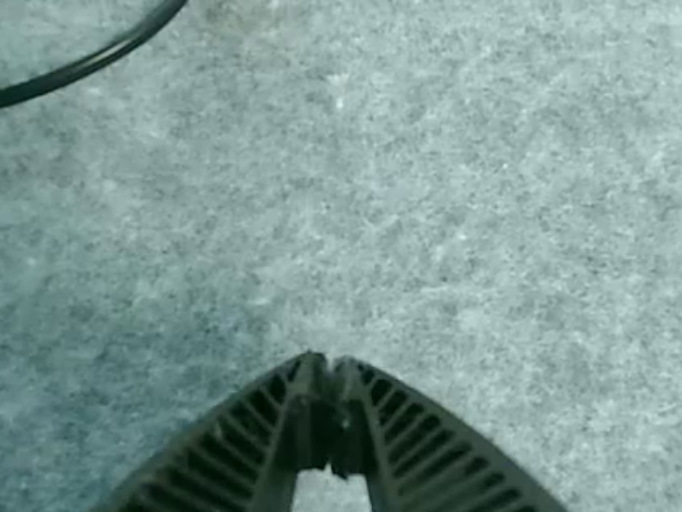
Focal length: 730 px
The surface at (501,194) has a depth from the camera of 0.17 m.
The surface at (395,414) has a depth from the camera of 0.11 m.
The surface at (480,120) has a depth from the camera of 0.18 m.
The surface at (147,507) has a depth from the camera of 0.09 m.
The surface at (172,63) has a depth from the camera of 0.18 m.
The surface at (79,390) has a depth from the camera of 0.15 m.
